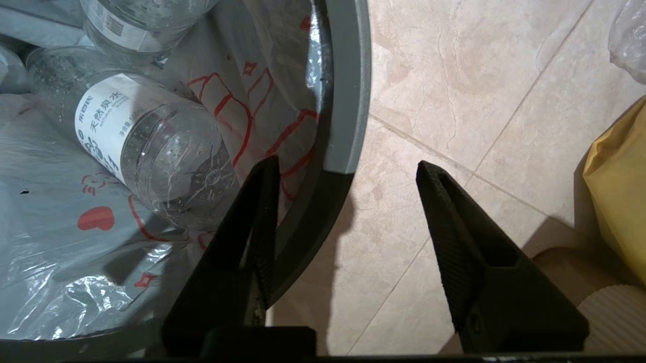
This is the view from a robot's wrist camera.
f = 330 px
How do the spot at pixel column 89, row 257 and the spot at pixel column 326, row 303 compare, which is closer to the camera?
(A) the spot at pixel column 326, row 303
(B) the spot at pixel column 89, row 257
B
Not the pixel distance, the real one: how far is the spot at pixel column 149, row 167 from the spot at pixel column 458, row 15?
(A) 19cm
(B) 10cm
(C) 38cm
C
Looking at this photo, what's the depth of the spot at pixel column 458, row 15?
(A) 268cm
(B) 139cm
(C) 73cm
(D) 38cm
D
How far away does the spot at pixel column 149, row 167 sit from the point where this was shot?
(A) 8cm
(B) 16cm
B
How far into the scene is the spot at pixel column 142, row 149, counting from the camera?
(A) 27cm
(B) 16cm
B
Looking at this photo, what's the depth of the spot at pixel column 464, row 35?
(A) 39cm
(B) 22cm
A
What's the distance to the spot at pixel column 33, row 218 from the camera position?
(A) 145cm
(B) 32cm
(C) 15cm
(D) 68cm
C
